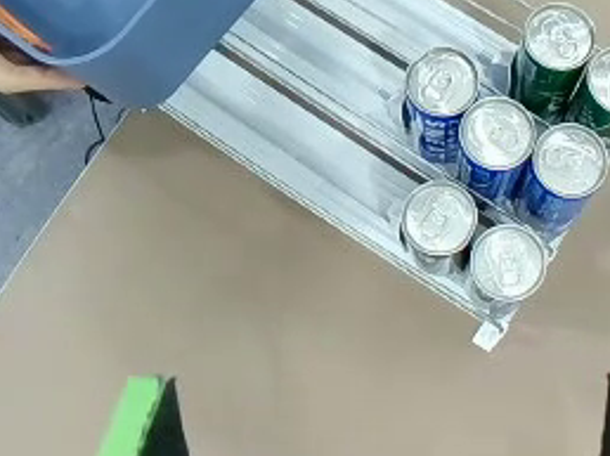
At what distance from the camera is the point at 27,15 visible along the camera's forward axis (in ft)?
1.76

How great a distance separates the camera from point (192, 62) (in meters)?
0.50

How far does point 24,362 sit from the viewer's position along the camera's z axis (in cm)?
72.0

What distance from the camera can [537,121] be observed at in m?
0.64

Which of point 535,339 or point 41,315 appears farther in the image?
point 41,315

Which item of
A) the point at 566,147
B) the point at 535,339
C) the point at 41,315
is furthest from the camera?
the point at 41,315

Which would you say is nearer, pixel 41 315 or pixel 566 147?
pixel 566 147

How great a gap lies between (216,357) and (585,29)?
1.277 ft

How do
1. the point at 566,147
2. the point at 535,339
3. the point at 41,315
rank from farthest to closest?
the point at 41,315 → the point at 535,339 → the point at 566,147

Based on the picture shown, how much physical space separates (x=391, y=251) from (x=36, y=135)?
1239mm

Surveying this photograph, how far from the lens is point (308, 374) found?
2.253 feet

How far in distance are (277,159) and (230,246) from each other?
8.3 centimetres

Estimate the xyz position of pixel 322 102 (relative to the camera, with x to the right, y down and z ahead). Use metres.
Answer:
(0.015, -0.106, 0.716)

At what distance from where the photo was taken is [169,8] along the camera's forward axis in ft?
1.48

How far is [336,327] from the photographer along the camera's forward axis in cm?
69.0

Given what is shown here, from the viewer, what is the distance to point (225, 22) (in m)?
0.50

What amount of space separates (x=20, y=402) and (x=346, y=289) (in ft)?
1.00

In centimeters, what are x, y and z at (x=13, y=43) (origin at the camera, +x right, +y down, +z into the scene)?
(-18.8, -11.3, 51.2)

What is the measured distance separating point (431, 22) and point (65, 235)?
1.220 ft

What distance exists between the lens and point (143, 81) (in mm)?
484

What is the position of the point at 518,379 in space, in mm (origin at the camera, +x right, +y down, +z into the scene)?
(169, 124, 662)

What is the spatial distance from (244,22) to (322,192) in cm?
17.0
